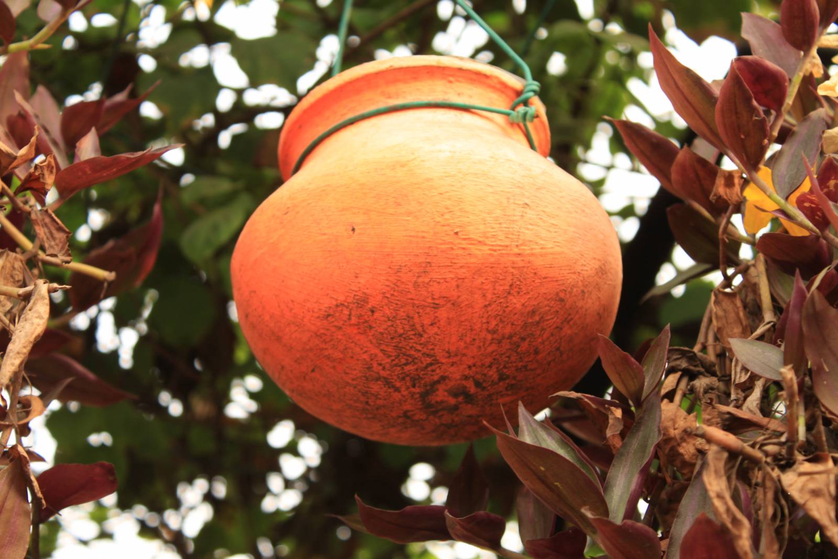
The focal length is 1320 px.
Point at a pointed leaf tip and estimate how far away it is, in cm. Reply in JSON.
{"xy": [686, 92], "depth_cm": 56.1}
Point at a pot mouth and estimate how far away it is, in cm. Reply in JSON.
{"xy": [401, 90], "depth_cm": 63.9}
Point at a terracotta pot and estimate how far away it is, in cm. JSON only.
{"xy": [423, 257], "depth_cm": 54.8}
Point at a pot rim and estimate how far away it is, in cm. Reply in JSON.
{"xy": [392, 64], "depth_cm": 63.6}
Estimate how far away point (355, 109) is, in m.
0.641
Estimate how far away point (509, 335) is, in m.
0.558
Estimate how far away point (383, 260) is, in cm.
55.0
